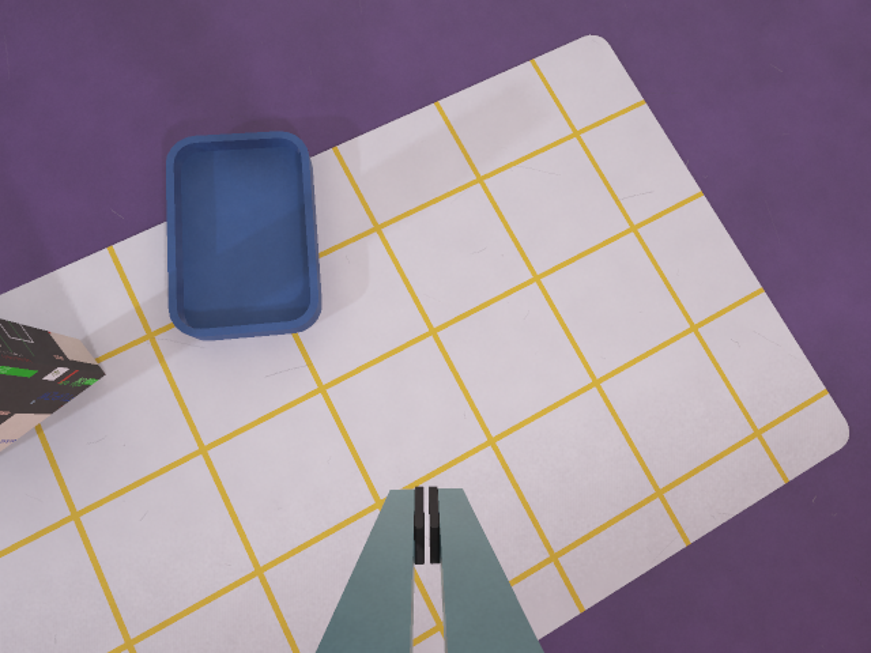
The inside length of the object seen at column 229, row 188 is 0.085 metres.
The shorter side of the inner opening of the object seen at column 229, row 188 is 0.056 metres.
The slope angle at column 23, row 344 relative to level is 90°.
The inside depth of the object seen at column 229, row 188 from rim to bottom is 0.008 metres.
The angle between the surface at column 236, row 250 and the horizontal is 0°.
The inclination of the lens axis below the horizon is 79°.
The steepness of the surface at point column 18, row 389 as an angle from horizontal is 90°.
